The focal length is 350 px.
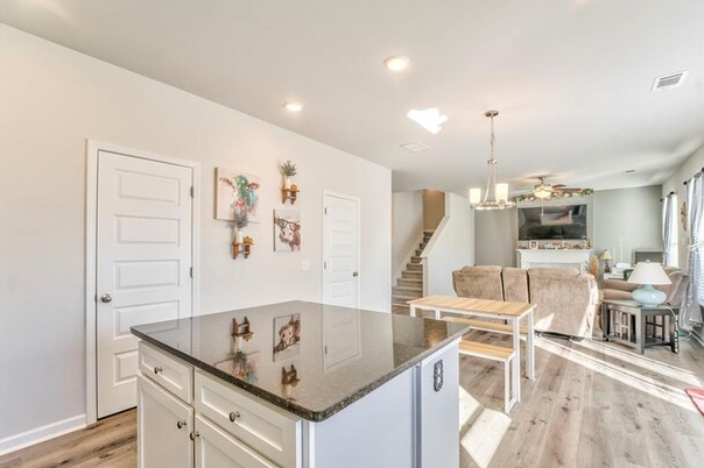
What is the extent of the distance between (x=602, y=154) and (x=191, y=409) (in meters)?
5.84

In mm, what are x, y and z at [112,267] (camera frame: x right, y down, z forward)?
(-1787, 249, 2583)

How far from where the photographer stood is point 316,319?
6.35 feet

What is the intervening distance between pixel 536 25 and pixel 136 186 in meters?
3.00

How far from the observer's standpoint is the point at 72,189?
2425 millimetres

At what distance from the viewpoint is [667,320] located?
13.9 ft

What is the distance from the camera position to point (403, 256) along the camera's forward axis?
8.98m

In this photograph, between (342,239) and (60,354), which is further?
(342,239)

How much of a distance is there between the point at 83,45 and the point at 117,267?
1550mm

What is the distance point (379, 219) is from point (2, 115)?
4312mm

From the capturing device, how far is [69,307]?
2390 millimetres

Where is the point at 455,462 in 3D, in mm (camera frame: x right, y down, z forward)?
(509, 1131, 1695)

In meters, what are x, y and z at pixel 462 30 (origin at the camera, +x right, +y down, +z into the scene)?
(0.68, -1.25, 2.14)

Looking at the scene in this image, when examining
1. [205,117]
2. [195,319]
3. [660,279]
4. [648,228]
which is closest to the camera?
[195,319]

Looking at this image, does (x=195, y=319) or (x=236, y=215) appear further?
(x=236, y=215)

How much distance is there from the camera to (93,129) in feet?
8.29

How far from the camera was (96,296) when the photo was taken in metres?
2.50

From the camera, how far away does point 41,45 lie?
2305mm

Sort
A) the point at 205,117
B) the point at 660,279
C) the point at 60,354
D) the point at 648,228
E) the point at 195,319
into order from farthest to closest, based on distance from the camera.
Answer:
the point at 648,228, the point at 660,279, the point at 205,117, the point at 60,354, the point at 195,319

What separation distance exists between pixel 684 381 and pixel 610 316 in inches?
58.9

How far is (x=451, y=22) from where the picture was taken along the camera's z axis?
207cm

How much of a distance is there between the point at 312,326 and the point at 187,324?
650mm

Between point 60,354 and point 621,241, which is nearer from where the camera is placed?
point 60,354
